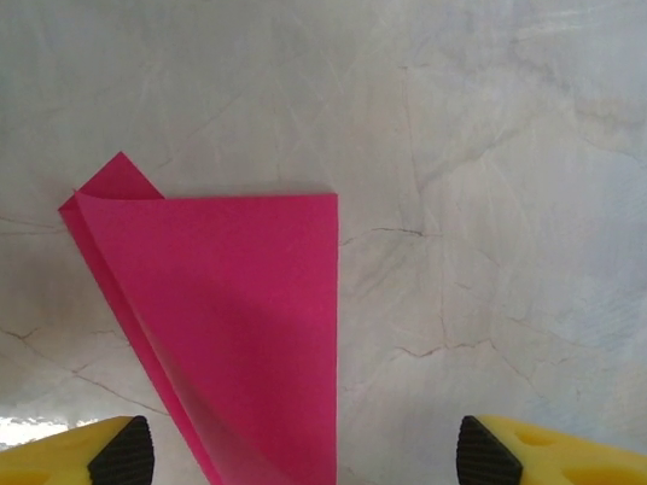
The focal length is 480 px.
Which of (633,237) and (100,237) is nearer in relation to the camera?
(100,237)

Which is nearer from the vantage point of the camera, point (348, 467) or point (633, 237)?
point (348, 467)

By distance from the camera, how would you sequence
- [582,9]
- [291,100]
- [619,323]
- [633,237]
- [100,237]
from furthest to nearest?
[619,323]
[633,237]
[582,9]
[291,100]
[100,237]

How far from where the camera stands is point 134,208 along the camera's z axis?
10.8 cm

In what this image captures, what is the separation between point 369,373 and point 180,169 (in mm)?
105

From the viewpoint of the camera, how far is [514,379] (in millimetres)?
256

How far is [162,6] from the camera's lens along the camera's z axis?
0.341 ft

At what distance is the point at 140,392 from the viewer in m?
0.12

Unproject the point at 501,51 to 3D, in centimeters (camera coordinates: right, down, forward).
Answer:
(6.8, -7.3, 18.6)

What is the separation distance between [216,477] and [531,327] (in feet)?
0.61

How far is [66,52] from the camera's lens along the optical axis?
3.69 inches

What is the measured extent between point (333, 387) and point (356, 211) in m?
0.06

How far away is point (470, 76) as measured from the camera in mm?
177

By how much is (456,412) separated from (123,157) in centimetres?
18.9

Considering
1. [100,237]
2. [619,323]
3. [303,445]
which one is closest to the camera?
[100,237]

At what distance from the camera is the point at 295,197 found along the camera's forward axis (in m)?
0.14

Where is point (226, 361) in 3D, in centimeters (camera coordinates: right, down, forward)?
(-2.7, 3.3, 12.9)

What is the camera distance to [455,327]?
0.21m

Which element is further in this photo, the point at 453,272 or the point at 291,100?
the point at 453,272

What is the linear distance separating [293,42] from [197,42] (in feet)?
0.09

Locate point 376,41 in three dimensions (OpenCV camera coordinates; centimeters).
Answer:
(1.6, -6.0, 14.5)

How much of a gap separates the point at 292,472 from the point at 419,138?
4.82 inches

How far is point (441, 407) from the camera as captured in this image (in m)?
0.21
